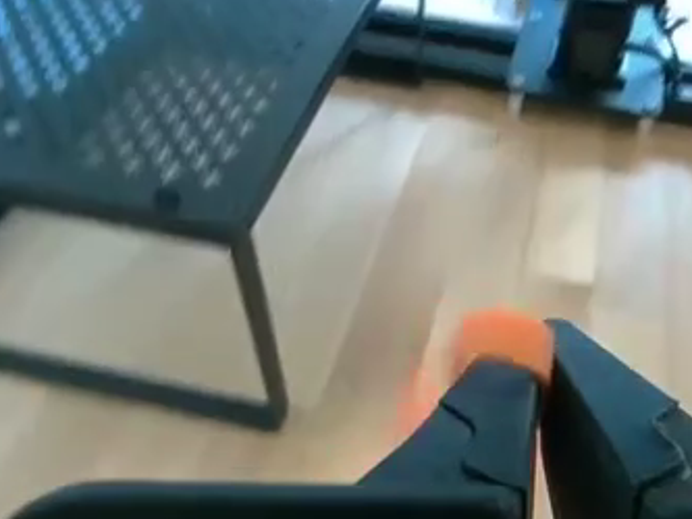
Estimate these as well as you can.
Depth reading at the point at <674, 329> in mm?
Answer:
Roughly 387 mm from the viewpoint.
Tell me if the point at <636, 202> is beyond 820 mm from the camera.
Answer:
no
What distance is there between the point at <636, 202> and the point at <645, 90> in mm?
Answer:
Roughly 114 mm in a straight line.
